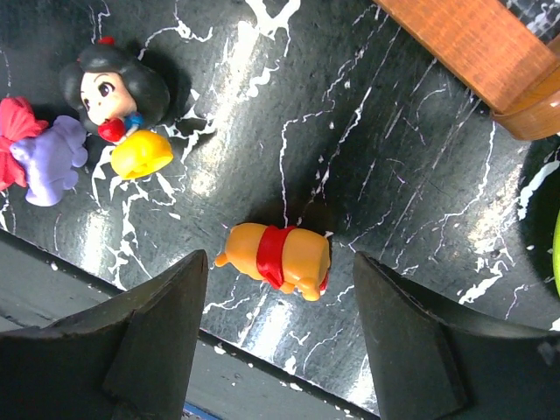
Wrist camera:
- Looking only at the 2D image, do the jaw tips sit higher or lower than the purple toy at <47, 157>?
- lower
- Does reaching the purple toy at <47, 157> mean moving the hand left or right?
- left
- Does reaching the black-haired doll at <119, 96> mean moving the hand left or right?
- left
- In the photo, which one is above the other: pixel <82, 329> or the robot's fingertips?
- the robot's fingertips
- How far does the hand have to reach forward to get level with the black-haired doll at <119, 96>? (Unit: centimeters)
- 3.6 cm
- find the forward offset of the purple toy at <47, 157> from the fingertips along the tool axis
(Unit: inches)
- 1.3 in
